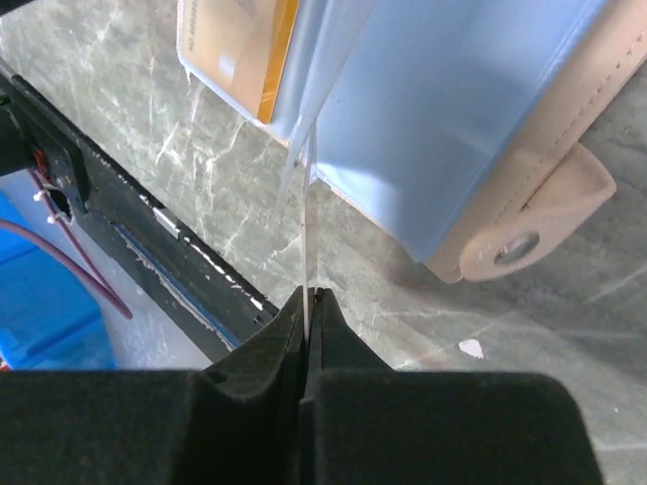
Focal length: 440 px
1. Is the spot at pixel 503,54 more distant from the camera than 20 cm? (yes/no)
No
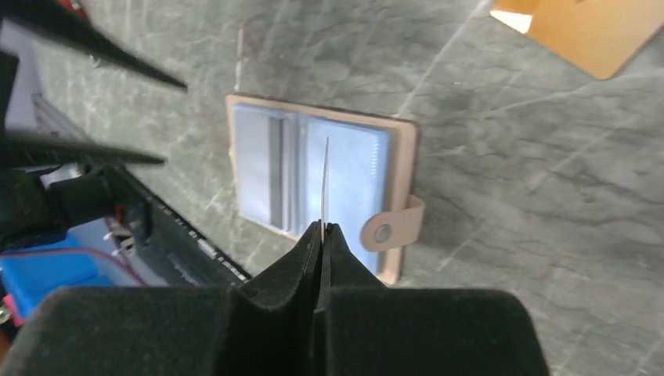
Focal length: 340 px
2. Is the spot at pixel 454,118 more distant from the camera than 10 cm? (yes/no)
Yes
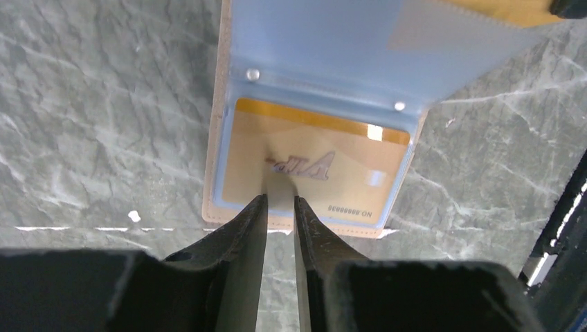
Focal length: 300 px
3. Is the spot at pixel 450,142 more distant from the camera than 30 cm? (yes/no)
No
